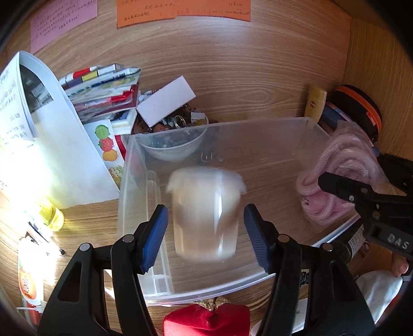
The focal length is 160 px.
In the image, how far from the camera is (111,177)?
6.67 inches

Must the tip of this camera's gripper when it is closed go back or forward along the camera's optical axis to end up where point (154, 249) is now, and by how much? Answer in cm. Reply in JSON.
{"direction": "back", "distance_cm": 5.1}

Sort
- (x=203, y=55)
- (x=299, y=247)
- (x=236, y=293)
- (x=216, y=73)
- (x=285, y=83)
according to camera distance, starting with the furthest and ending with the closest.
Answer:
(x=285, y=83) > (x=216, y=73) > (x=203, y=55) > (x=236, y=293) > (x=299, y=247)

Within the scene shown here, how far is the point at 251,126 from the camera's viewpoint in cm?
19.1

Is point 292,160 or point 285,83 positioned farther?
point 285,83

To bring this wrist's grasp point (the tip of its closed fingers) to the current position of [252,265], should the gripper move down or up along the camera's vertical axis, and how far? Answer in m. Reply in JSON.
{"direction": "down", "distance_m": 0.068}

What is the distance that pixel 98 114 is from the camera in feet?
0.420

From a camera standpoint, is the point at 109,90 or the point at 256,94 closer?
the point at 109,90

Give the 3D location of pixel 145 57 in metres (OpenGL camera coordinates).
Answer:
(-0.093, 0.166, -0.184)

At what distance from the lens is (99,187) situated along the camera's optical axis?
17.2 centimetres

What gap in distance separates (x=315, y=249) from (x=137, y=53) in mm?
293

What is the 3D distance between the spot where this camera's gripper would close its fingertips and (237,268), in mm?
76

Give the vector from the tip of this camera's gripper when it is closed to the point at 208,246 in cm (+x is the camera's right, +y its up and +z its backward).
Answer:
(0.2, -2.0, 2.9)

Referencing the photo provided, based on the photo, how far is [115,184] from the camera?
179mm

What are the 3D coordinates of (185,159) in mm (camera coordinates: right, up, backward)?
(-28, 11, -210)

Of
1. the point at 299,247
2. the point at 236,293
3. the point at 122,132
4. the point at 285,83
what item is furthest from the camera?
the point at 285,83

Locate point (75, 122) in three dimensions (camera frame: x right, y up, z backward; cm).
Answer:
(-12.1, 4.2, -10.5)

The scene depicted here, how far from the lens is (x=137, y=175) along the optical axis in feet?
0.498

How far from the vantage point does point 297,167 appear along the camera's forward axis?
0.755 ft

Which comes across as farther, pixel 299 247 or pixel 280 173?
pixel 280 173

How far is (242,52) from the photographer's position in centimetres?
21.2

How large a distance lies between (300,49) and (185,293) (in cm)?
40.2

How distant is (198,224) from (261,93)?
0.919 ft

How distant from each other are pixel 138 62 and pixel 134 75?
71 millimetres

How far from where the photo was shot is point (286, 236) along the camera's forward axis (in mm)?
73

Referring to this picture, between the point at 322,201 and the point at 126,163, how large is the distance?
8.32 inches

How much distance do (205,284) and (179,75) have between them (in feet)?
0.930
